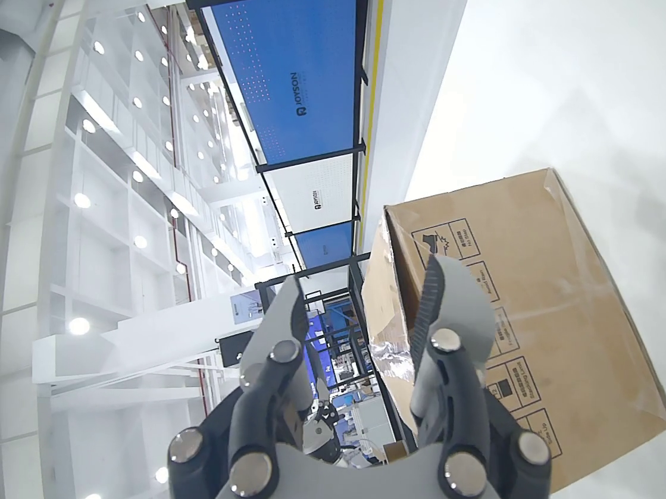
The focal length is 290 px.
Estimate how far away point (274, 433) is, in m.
0.07
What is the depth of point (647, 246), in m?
0.20
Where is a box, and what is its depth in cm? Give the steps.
Position in the image: (535, 320)
Endpoints: (433, 195), (580, 478)
Size in pixels = sqrt((580 - 433)^2 + (478 - 195)^2) = 319 px
True size ≈ 22.8 cm
Distance = focal length * true size / size in pixels = 290 * 22.8 / 319 = 20.7 cm
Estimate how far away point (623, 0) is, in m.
0.16
